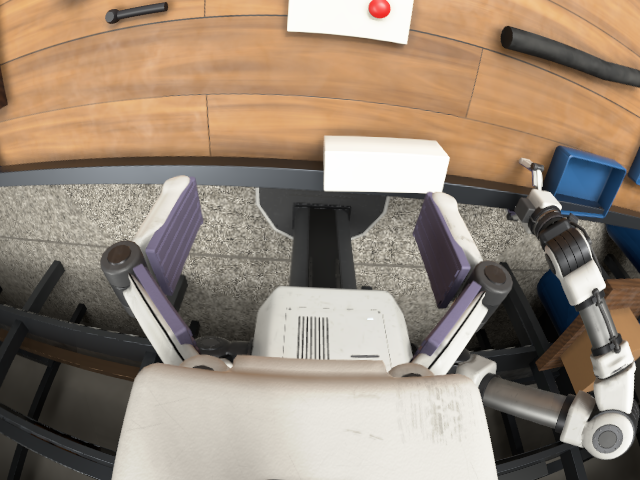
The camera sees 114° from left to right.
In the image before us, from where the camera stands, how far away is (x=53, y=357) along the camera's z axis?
1.491 metres

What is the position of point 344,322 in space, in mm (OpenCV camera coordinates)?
(50, 167, 633)

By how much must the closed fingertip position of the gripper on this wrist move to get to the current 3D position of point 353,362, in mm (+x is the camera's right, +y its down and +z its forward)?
(11, 41, -72)

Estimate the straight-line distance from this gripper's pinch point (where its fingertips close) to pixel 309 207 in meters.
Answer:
1.164

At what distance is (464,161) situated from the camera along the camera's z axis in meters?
0.549

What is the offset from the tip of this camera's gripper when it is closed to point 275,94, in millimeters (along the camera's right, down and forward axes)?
(-67, -218, 340)

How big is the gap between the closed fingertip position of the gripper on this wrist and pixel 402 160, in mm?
382

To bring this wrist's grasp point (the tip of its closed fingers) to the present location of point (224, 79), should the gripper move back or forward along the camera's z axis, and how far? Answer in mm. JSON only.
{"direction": "forward", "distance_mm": 319}

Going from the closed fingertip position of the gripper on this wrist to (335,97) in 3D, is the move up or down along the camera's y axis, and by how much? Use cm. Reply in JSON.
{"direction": "up", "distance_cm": 21.3}

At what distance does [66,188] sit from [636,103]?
247.6 centimetres

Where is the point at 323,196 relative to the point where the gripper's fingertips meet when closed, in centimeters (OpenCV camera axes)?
(1.8, -15.9, 114.4)

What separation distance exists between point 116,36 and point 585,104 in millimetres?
881

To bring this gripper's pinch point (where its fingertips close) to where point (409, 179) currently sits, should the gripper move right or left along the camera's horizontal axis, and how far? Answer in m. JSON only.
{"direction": "right", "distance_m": 0.149}

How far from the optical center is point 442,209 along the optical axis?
120 mm

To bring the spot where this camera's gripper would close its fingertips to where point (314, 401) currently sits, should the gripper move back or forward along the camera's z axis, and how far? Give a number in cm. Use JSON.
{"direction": "back", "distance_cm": 8.4}

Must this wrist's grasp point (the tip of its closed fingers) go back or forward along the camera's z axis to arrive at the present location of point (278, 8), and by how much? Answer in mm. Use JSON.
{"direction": "forward", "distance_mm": 250}

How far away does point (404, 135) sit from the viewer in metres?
0.521

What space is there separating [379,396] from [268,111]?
510 mm

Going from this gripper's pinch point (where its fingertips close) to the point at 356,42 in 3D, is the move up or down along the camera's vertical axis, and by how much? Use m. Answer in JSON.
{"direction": "up", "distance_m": 0.285}

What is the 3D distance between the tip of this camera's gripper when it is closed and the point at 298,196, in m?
1.159
